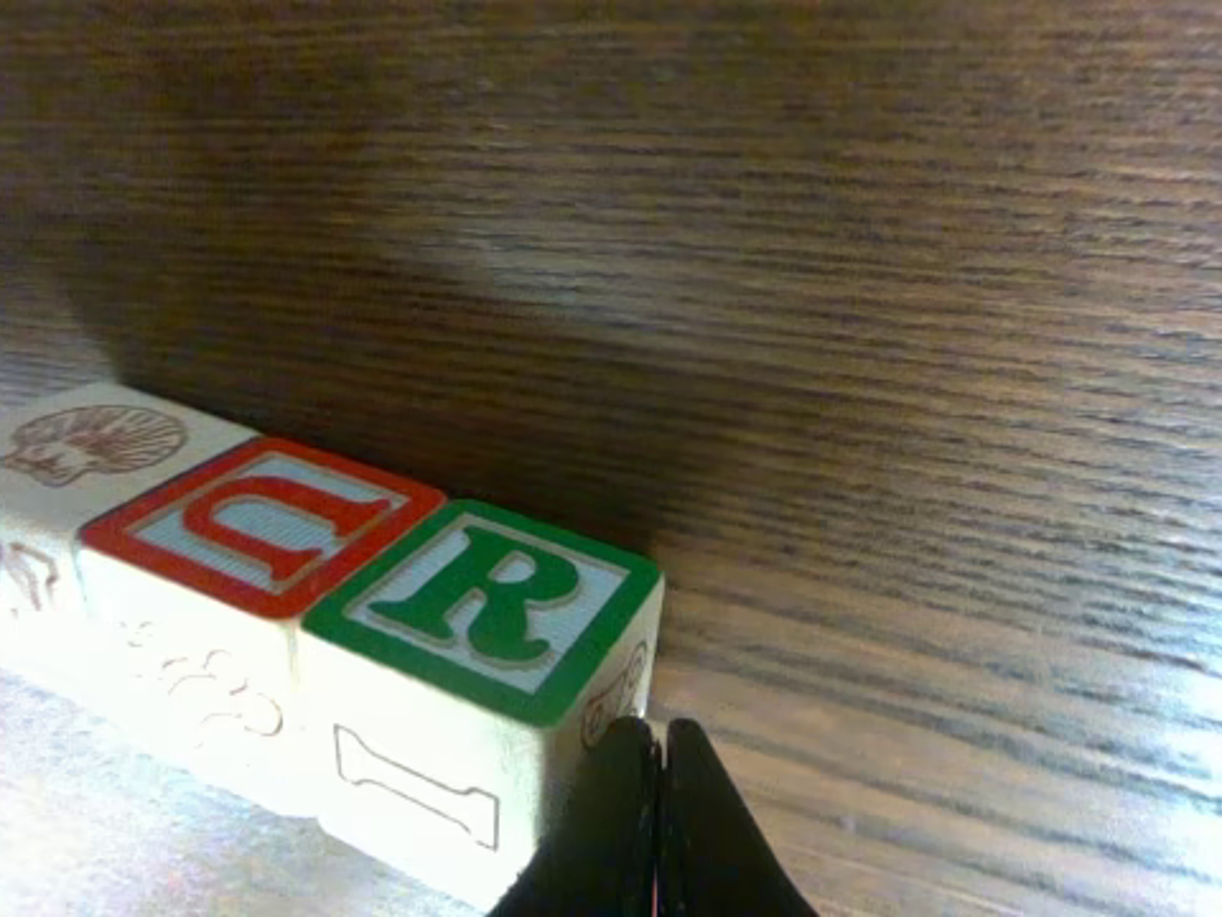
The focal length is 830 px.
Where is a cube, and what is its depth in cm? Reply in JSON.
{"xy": [472, 653], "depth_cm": 8.1}
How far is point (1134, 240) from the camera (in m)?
0.071
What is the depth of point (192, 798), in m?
0.168
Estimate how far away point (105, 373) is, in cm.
12.4
